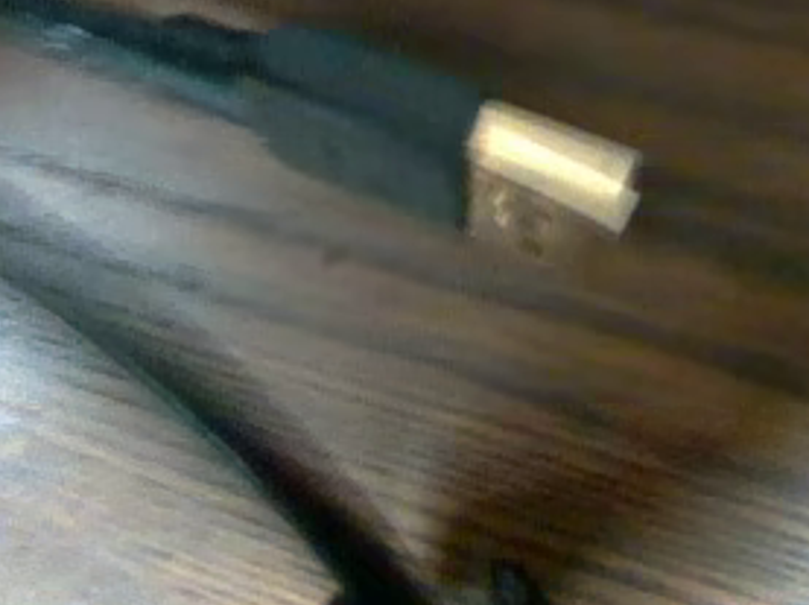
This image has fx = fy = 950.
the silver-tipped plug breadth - 1.5cm
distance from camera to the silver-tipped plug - 8.3cm
